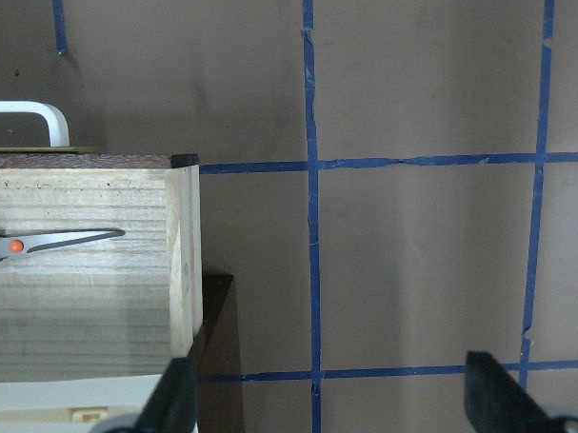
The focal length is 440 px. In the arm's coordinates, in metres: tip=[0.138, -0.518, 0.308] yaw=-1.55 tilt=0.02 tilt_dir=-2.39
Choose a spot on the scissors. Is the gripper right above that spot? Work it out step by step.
Scissors: at (3, 246)
Where the gripper would land: (303, 223)
Error right in the picture ~ -0.237 m
Error up in the picture ~ 0.007 m (measured parallel to the ground, though from here the point appears below the landing spot)
Picture right, in the arm's axes = (cos(yaw), sin(yaw)) = (cos(-1.55), sin(-1.55)) = (0.021, -1.000)
Picture up, in the arm's axes = (-sin(yaw), cos(yaw)) = (1.000, 0.021)
Move = error right * picture right + error up * picture up = -0.237 * (0.021, -1.000) + 0.007 * (1.000, 0.021) = (0.002, 0.237) m
Target = tip + move = (0.138, -0.518) + (0.002, 0.237) = (0.140, -0.281) m
Distance to move = sqrt(0.002**2 + 0.237**2) = 0.237 m
Lined up (within 0.02 m)? 0.237 >= 0.02, so no
